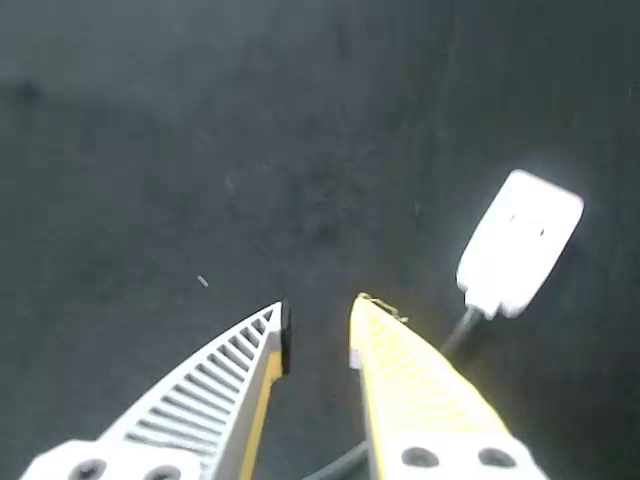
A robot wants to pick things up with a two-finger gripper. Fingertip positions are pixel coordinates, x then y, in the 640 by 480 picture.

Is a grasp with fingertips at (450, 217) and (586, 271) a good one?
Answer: Yes

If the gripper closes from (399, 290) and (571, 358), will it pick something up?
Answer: No

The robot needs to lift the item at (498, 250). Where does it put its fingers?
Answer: [[449, 226], [570, 289]]

